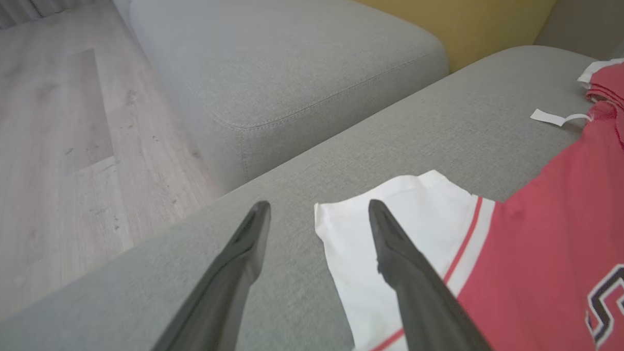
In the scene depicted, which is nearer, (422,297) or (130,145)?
(422,297)

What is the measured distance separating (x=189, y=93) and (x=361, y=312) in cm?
49.0

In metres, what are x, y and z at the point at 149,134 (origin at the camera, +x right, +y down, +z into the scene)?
(-0.601, -0.153, 0.937)

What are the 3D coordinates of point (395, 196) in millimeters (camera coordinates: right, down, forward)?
(72, 19, 215)

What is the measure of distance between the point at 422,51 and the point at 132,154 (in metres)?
0.931

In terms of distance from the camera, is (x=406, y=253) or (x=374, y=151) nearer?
(x=406, y=253)

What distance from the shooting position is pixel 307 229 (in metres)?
0.218

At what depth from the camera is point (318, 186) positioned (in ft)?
0.838

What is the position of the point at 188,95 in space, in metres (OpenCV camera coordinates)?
(-0.238, -0.154, 0.496)

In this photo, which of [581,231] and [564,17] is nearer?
[581,231]

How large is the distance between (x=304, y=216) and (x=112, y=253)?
0.654 m

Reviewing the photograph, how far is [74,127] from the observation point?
99.5cm

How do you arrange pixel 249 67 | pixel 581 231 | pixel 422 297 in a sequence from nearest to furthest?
pixel 422 297 → pixel 581 231 → pixel 249 67

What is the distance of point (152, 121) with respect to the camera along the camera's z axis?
3.242 ft

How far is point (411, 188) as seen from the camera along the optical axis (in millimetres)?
219

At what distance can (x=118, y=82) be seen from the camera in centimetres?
122.0

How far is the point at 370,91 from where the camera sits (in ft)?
1.540

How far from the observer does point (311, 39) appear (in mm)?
512

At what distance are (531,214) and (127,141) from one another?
3.666ft

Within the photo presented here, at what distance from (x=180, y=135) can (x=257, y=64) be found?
1.933 ft

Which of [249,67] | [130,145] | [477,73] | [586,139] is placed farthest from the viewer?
[130,145]

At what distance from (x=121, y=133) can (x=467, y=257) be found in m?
1.156

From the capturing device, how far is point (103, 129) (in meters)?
0.974
